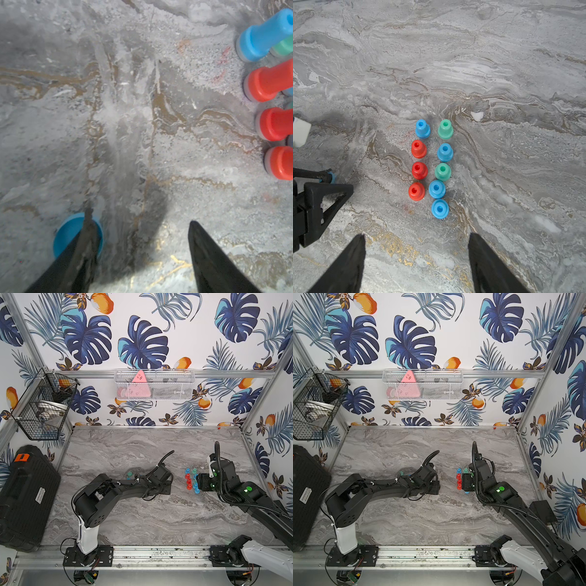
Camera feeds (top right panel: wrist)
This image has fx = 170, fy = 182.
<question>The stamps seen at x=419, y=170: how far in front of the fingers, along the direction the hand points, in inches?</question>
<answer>5.8</answer>
